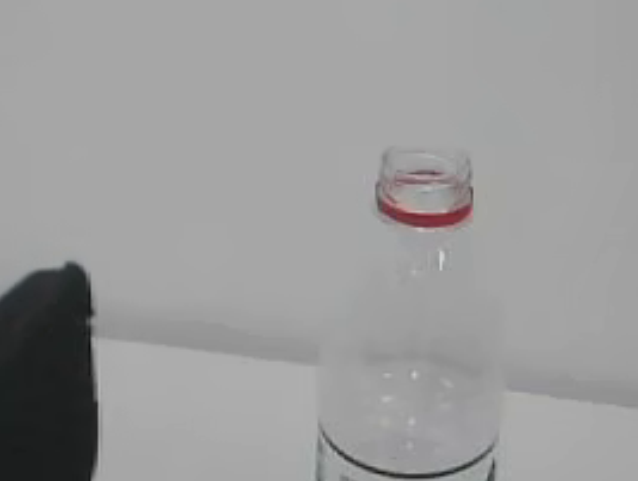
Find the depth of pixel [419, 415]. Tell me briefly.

The camera is 38.6cm from pixel [419, 415].

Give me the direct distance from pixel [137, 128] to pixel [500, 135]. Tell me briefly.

19.4cm

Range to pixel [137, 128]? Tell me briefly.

About 63.4cm.

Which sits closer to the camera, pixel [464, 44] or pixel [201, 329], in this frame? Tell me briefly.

I'd say pixel [464, 44].

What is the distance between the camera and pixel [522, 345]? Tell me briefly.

It's about 64.8cm away.

